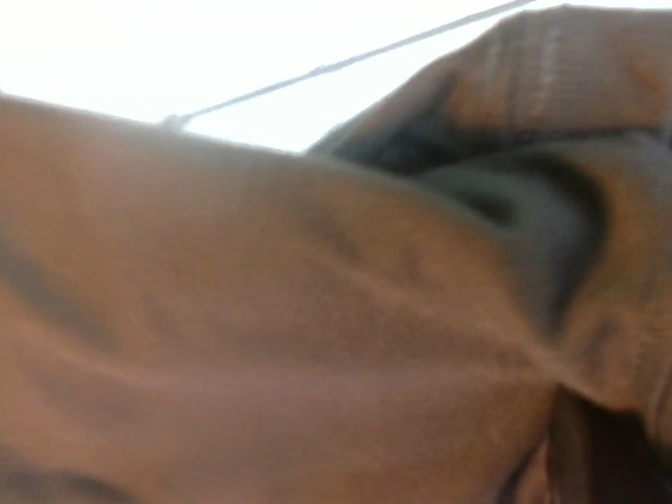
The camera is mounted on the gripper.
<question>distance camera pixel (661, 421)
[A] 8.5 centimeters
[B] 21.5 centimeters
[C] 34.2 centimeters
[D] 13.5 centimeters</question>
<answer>[A] 8.5 centimeters</answer>
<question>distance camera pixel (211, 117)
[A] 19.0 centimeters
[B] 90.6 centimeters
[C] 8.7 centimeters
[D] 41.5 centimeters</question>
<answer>[A] 19.0 centimeters</answer>
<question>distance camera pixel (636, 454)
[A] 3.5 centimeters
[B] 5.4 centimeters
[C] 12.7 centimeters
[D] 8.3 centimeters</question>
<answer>[D] 8.3 centimeters</answer>
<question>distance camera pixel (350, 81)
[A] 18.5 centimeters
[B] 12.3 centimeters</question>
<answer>[A] 18.5 centimeters</answer>
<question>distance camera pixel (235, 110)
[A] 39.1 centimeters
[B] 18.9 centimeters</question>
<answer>[B] 18.9 centimeters</answer>
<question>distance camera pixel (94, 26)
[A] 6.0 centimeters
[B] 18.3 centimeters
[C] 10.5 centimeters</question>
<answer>[B] 18.3 centimeters</answer>
